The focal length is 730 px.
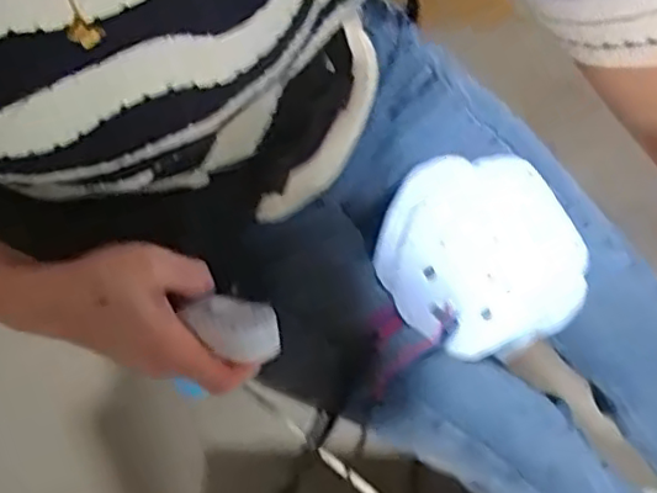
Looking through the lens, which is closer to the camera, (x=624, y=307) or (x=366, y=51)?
(x=366, y=51)

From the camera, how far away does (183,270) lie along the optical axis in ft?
1.220

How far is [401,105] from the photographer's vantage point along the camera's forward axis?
564mm

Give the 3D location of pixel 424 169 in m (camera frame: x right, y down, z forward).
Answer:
(0.075, -0.060, 0.574)

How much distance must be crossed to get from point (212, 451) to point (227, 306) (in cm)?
57.0

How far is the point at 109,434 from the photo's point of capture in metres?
0.894

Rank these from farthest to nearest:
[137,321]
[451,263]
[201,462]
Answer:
[201,462] > [451,263] > [137,321]

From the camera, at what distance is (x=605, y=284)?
1.949 feet

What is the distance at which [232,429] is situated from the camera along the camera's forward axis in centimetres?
90.0

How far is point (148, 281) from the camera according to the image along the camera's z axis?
14.18 inches

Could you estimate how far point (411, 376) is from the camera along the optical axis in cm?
55.0

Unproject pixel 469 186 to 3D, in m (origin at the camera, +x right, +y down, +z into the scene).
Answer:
(0.110, -0.047, 0.574)

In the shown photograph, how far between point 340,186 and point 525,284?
0.163 m

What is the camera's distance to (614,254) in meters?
0.598

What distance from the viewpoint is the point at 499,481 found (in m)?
0.567

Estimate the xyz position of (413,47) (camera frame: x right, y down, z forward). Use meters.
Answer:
(0.067, -0.156, 0.577)

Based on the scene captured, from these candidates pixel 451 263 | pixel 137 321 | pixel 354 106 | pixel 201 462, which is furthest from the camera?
pixel 201 462

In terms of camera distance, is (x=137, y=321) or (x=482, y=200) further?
(x=482, y=200)

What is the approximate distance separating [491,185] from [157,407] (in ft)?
1.763

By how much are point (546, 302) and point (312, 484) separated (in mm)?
414

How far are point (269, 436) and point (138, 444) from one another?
160mm

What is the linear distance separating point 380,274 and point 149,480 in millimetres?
476

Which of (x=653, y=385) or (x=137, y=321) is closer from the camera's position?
(x=137, y=321)
